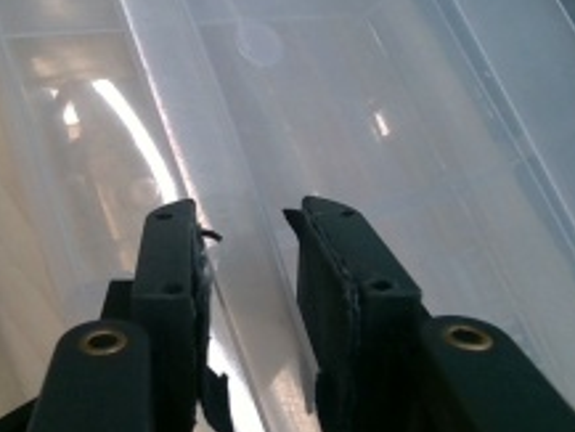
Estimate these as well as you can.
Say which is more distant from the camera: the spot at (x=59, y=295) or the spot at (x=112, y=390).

The spot at (x=59, y=295).

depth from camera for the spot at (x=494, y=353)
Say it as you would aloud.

Seven centimetres.

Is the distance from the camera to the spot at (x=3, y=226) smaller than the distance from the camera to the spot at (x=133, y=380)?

No.

